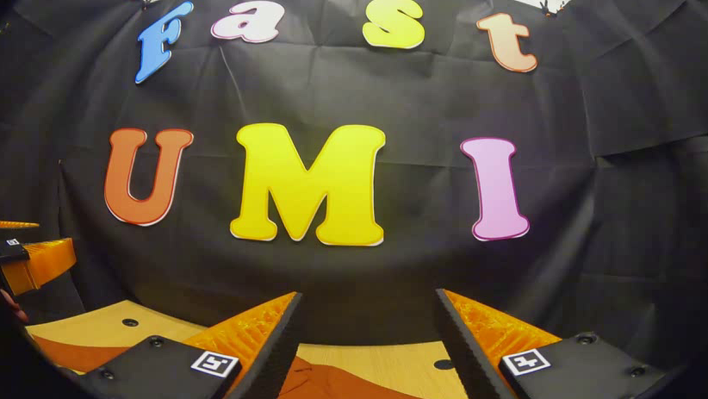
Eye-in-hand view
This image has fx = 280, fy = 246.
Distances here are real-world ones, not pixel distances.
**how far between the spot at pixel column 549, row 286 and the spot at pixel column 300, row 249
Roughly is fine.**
Straight line: 709 millimetres.

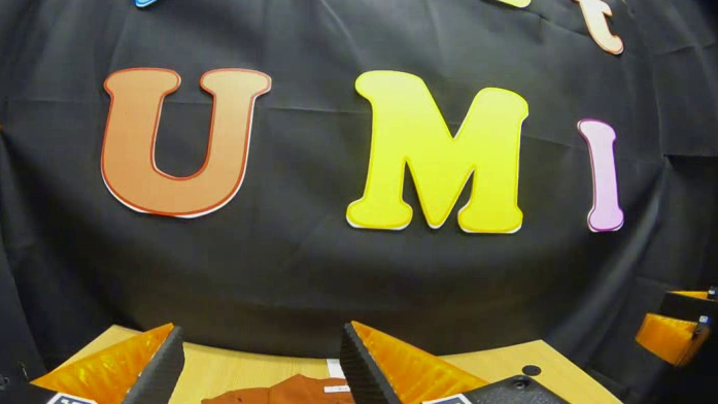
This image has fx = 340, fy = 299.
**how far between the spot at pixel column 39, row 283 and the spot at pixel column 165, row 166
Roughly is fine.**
Straight line: 438 millimetres.

